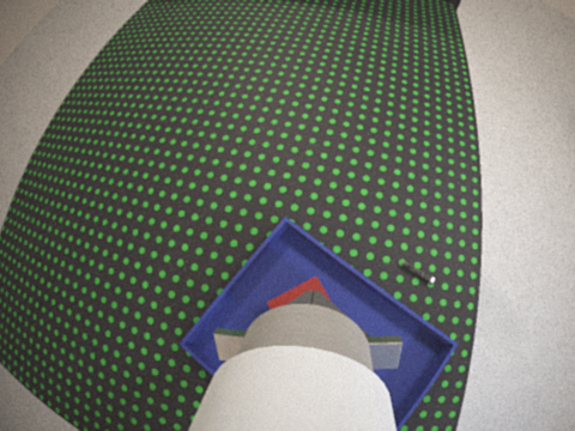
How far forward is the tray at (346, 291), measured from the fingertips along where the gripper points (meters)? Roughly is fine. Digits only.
0.12
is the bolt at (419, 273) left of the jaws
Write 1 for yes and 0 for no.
0
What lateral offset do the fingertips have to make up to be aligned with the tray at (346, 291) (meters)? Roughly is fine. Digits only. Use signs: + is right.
0.03
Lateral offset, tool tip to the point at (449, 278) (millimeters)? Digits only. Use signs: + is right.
151
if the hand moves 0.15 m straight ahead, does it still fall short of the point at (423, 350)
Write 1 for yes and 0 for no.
0
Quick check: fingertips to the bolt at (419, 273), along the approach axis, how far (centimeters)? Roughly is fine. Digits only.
13
